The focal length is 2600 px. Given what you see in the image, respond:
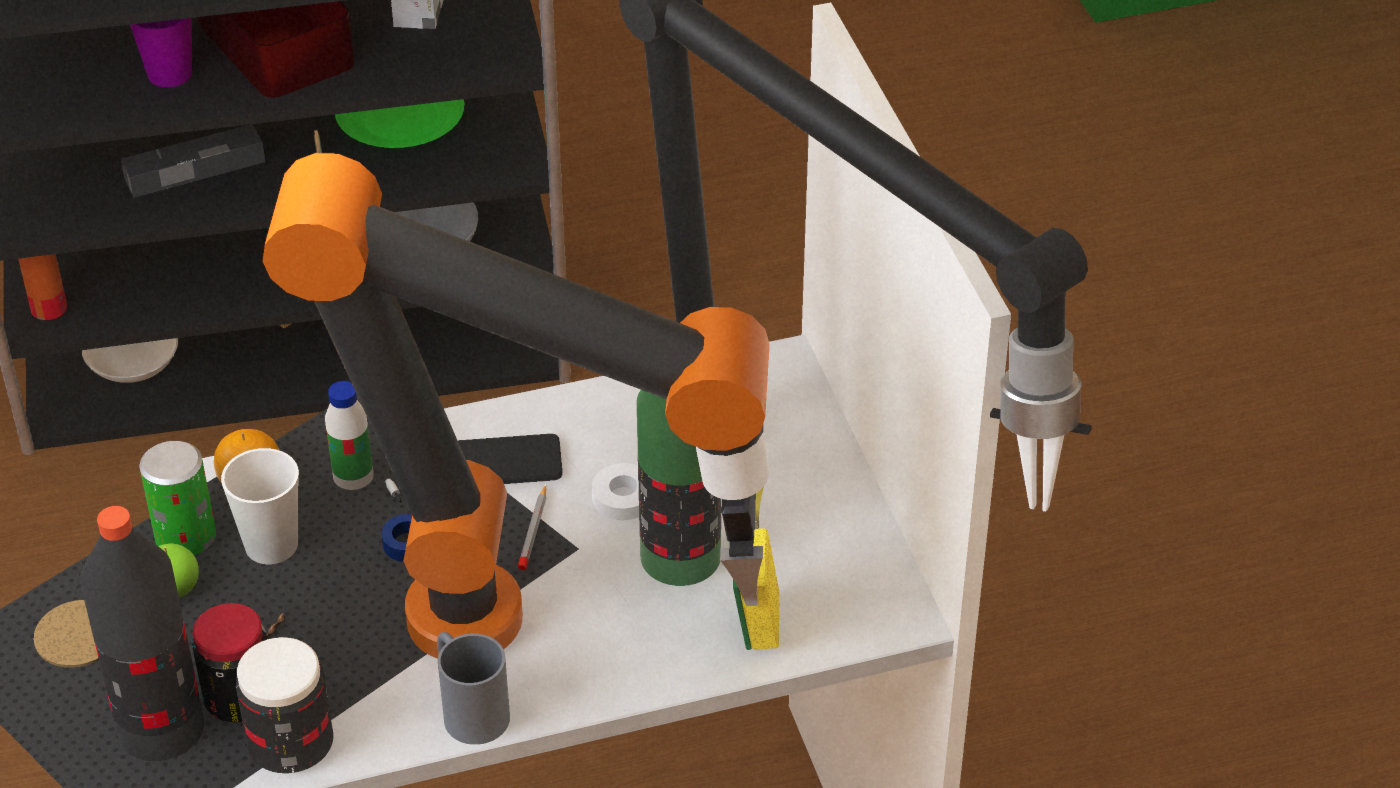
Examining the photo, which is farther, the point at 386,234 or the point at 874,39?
the point at 874,39

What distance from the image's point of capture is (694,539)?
2754mm

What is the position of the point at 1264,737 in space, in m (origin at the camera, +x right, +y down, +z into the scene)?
(0.769, 0.468, 3.544)

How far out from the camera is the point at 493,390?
4041mm

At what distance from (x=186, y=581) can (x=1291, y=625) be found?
1673 mm

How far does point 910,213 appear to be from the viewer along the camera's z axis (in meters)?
2.59

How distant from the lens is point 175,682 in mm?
2568

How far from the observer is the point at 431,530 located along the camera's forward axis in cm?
260.0

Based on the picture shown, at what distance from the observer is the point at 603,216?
434.4 cm

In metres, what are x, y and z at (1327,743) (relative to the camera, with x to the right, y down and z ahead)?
(0.853, 0.475, 3.537)

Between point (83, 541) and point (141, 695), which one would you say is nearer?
point (141, 695)

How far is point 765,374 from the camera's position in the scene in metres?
2.47

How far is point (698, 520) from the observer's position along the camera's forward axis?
2.74m

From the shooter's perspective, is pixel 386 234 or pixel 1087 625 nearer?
pixel 386 234

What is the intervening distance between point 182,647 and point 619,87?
2222 millimetres

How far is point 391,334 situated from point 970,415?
566 mm

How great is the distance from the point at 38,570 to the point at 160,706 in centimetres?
126.9
